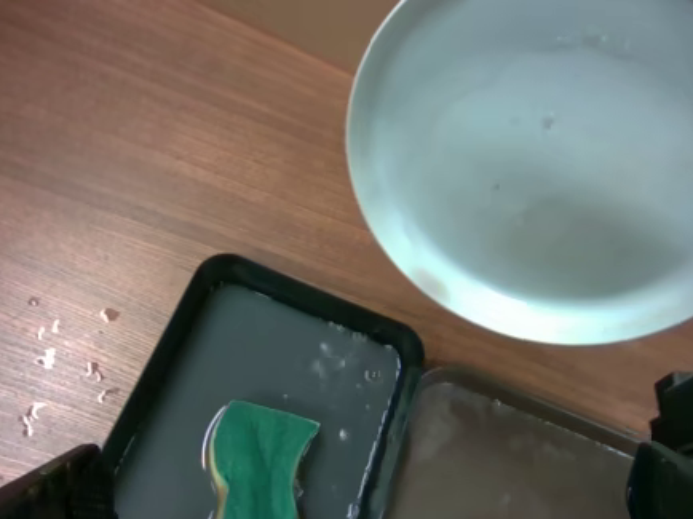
Are the gripper fingertips closer than 20cm to the green sponge at [262, 436]? Answer: no
